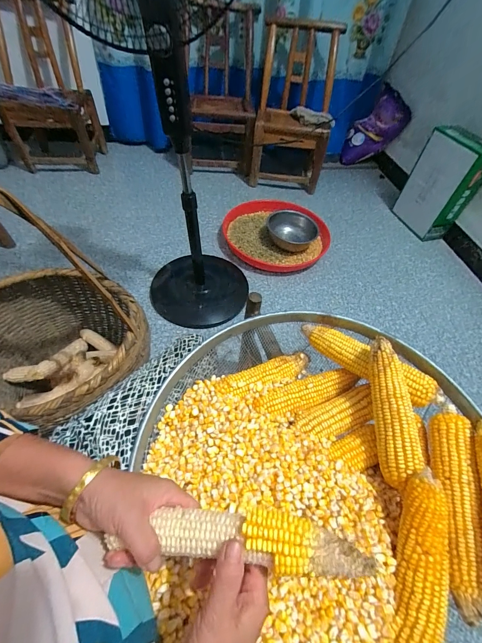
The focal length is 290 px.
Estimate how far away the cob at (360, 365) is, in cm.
49.9
